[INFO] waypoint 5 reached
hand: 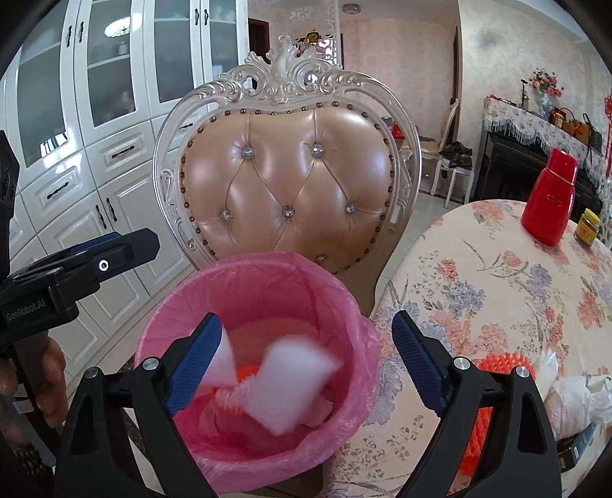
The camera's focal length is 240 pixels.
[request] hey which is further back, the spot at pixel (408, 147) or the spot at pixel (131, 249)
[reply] The spot at pixel (408, 147)
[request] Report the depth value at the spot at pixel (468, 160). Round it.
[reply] Approx. 1.74 m
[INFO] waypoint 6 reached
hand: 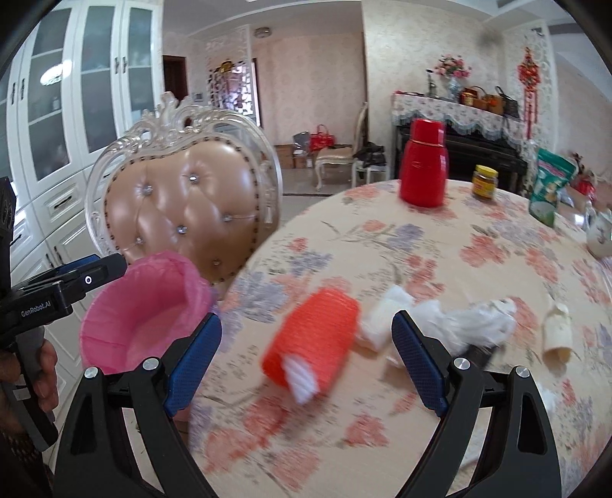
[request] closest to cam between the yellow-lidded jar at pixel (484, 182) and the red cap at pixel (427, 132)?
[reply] The red cap
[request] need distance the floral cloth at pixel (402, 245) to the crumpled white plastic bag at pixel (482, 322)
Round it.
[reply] Approx. 0.27 m
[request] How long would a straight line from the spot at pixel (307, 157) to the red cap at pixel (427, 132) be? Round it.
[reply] Approx. 3.49 m
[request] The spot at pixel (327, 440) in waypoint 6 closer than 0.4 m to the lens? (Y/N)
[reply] Y
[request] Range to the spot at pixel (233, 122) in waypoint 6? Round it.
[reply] Approx. 0.50 m
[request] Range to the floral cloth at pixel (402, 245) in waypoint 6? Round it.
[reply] Approx. 0.43 m
